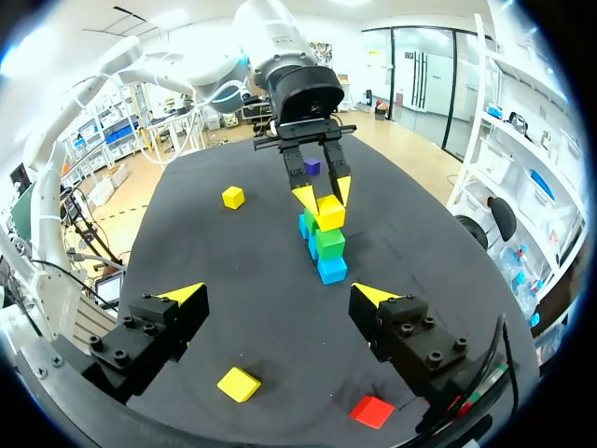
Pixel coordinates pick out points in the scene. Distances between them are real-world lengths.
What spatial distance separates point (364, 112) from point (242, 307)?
5.100m

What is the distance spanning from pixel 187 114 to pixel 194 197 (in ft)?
5.826

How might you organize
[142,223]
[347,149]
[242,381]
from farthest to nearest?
1. [347,149]
2. [142,223]
3. [242,381]

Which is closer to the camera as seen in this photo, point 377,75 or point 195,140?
point 195,140

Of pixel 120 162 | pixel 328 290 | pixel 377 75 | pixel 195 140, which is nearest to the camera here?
pixel 328 290

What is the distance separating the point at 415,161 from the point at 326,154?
2632 mm

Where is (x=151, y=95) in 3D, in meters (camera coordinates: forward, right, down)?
(2.702, -2.700, -2.450)

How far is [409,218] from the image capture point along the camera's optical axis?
1.082 ft

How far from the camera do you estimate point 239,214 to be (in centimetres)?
36.8

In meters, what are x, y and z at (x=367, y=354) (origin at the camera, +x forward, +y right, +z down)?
(0.172, 0.094, 0.158)

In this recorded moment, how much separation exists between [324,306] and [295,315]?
0.125ft

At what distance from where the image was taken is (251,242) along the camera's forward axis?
315mm

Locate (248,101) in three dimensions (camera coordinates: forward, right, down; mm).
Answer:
(218, -48, -149)

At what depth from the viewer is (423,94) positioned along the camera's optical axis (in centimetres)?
255.1

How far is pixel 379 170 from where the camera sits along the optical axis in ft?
1.537

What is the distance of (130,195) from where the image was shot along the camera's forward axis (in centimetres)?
192.5

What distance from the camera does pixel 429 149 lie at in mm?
2463

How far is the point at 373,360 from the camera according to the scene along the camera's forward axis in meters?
0.164

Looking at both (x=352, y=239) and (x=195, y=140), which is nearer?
(x=352, y=239)

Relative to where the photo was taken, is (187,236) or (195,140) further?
(195,140)

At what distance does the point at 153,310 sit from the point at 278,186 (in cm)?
38.8

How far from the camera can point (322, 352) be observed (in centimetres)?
18.2

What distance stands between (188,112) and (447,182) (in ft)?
10.043
